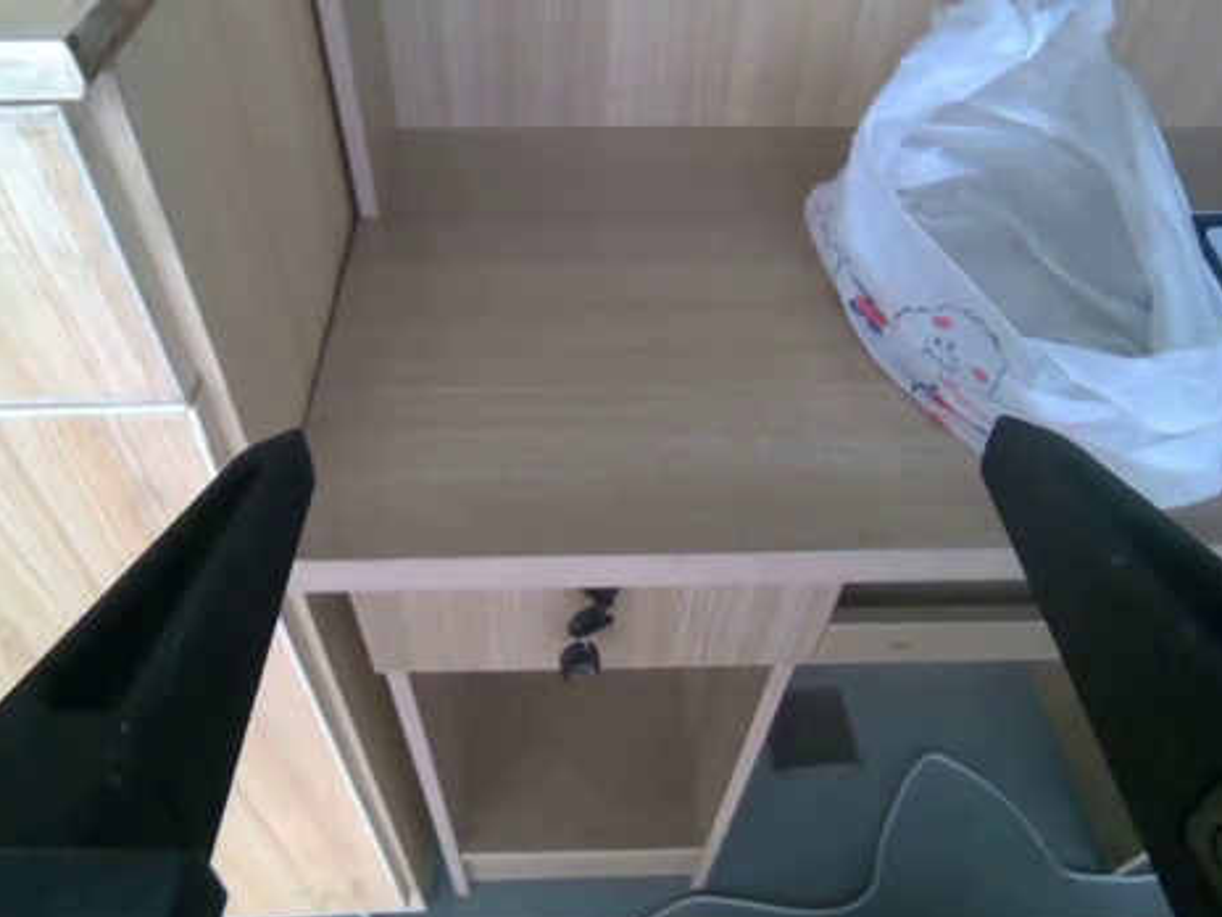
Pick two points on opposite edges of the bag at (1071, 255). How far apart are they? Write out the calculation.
True size ≈ 21.7 cm
Opposite edges: (867, 347), (1189, 203)
Apparent size = √((1189 − 867)² + (347 − 203)²) = 353 px
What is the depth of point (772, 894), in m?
1.018
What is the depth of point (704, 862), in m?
0.951
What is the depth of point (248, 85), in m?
0.424
